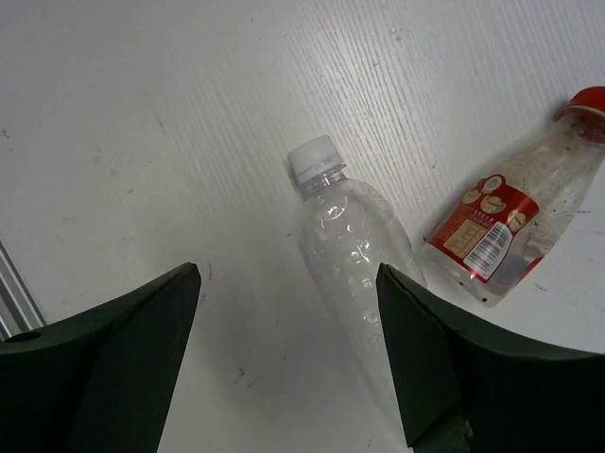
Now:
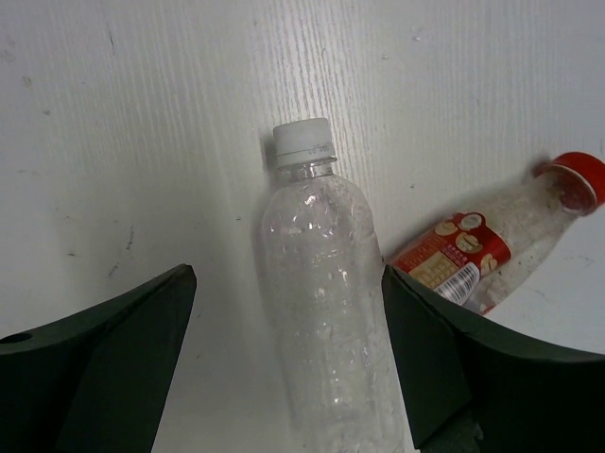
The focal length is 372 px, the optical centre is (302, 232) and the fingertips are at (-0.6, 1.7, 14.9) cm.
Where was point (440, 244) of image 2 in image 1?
[468, 212]
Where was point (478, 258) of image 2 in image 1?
[504, 216]
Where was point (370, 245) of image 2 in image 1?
[393, 231]
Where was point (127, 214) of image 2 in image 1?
[202, 251]
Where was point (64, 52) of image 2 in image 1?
[132, 144]
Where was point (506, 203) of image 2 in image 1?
[523, 158]
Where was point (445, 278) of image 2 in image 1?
[476, 242]
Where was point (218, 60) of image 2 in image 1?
[240, 113]
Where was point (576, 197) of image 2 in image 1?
[597, 132]
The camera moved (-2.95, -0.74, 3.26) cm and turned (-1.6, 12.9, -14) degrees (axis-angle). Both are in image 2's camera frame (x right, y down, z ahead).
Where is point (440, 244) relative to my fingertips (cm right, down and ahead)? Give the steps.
Match in image 1: (468, 212)
Lens distortion: small
With the camera's turn undone = (468, 212) rotated by (1.6, -12.9, 14) degrees = (377, 232)
Shift in x = 377 − 440 = -63 px
Pixels from centre = 377 − 302 = 75 px
Depth = (focal length × move right − pixels from centre × move ahead) ÷ shift = (372 × (-2.95) − 75 × 3.26) ÷ (-63) = (-1097.4 − 244.5) ÷ (-63) = -1341.9 ÷ (-63) = 21.3 cm
Right of the camera = (x − centre x) × depth ÷ focal length = (440 − 302) × 21.3 ÷ 372 = 7.9 cm
Down from the camera = (y − centre y) × depth ÷ focal length = (244 − 232) × 21.3 ÷ 372 = 0.7 cm
Offset = (right, down, depth) − fingertips = (7.9, 0.7, 21.3) − (-0.6, 1.7, 14.9) = (8.5, -1.0, 6.4) cm
Between the fingers? no
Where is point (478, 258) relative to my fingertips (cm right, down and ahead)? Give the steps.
Match in image 1: (504, 216)
Lens distortion: small
With the camera's turn undone = (504, 216) rotated by (1.6, -12.9, 14) degrees = (406, 243)
Shift in x = 406 − 478 = -72 px
Pixels from centre = 406 − 302 = 104 px
Depth = (focal length × move right − pixels from centre × move ahead) ÷ shift = (372 × (-2.95) − 104 × 3.26) ÷ (-72) = (-1097.4 − 339.04) ÷ (-72) = -1436.44 ÷ (-72) = 20.0 cm
Right of the camera = (x − centre x) × depth ÷ focal length = (478 − 302) × 20.0 ÷ 372 = 9.5 cm
Down from the camera = (y − centre y) × depth ÷ focal length = (258 − 232) × 20.0 ÷ 372 = 1.4 cm
Offset = (right, down, depth) − fingertips = (9.5, 1.4, 20.0) − (-0.6, 1.7, 14.9) = (10.1, -0.3, 5.1) cm
Between the fingers? no
